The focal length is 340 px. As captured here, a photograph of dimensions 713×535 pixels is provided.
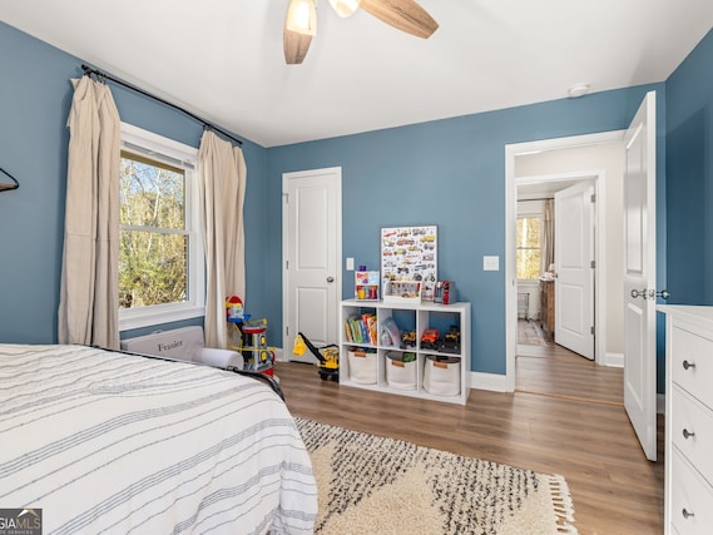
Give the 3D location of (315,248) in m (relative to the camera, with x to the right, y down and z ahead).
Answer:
(-0.46, -0.21, 3.83)

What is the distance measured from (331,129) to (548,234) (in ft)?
15.3

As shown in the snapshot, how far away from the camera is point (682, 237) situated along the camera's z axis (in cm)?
224

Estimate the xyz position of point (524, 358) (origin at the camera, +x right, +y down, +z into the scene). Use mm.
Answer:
(1965, 1068, 3935)

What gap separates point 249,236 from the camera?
12.5 feet

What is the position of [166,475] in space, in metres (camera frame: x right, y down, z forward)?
(-0.47, 0.51, 0.85)

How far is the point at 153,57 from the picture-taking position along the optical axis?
2269 millimetres

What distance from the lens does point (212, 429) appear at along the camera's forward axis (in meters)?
0.99

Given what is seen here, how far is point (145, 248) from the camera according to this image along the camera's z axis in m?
2.84

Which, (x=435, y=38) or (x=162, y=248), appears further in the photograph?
(x=162, y=248)

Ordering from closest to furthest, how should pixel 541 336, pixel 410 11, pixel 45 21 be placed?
pixel 410 11
pixel 45 21
pixel 541 336

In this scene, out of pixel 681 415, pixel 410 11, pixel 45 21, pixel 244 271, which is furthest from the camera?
pixel 244 271

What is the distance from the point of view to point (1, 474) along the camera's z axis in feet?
2.21

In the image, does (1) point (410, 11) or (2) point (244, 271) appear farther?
(2) point (244, 271)

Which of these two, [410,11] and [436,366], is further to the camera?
[436,366]

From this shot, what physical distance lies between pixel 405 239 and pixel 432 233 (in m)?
0.28

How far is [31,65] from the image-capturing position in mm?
2087

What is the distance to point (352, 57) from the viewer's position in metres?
2.23

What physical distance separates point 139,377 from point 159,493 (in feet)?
1.76

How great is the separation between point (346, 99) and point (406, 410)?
2558mm

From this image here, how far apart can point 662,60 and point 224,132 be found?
3568 millimetres

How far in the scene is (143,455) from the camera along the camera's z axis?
0.83 metres

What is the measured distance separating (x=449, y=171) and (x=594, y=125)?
1170 millimetres
